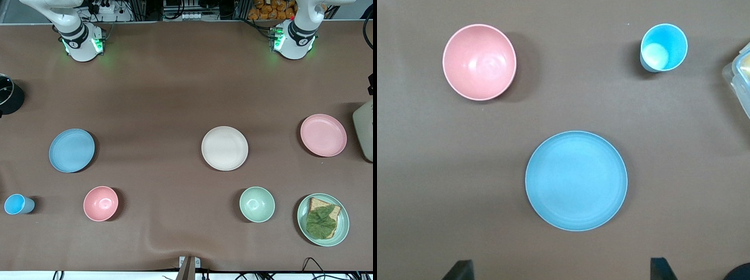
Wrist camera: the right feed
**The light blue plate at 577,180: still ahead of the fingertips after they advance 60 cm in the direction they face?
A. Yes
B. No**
B. No

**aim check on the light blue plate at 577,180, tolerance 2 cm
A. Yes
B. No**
B. No

